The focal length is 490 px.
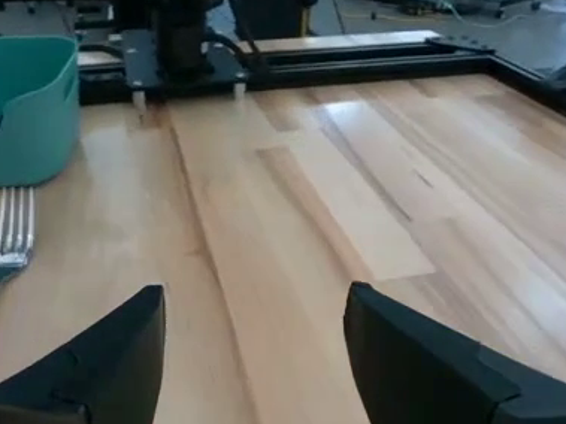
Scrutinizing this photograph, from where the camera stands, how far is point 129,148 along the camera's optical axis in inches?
16.44

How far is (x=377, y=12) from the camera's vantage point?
396.3cm

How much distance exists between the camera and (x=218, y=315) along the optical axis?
268 millimetres

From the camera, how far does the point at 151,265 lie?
11.66 inches

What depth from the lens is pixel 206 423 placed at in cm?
21.4

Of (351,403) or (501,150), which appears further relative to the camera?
(501,150)

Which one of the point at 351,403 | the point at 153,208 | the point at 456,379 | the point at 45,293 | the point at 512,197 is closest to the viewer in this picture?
the point at 456,379

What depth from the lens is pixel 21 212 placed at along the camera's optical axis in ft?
1.074

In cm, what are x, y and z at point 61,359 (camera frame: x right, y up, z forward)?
(-3.1, -2.1, 6.5)

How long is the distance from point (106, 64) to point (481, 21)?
399.0 centimetres

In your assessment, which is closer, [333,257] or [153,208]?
[333,257]

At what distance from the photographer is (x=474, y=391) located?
0.067 meters

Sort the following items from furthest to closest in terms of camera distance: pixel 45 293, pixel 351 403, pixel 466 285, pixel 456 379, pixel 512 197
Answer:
pixel 512 197
pixel 466 285
pixel 45 293
pixel 351 403
pixel 456 379

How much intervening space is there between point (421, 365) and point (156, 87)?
452mm

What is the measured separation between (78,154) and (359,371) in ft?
1.205

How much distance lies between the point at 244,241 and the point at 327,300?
72mm

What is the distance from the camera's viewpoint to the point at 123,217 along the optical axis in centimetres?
33.5

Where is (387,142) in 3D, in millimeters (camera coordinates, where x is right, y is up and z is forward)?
(92, 63, 455)

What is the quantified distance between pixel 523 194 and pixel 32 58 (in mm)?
426

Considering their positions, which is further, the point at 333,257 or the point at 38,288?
the point at 333,257

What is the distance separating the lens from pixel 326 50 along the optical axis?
2.024 ft

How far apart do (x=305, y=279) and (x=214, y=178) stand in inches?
5.09

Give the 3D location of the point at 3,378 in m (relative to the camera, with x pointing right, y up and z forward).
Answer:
(-0.137, -0.082, 0.220)
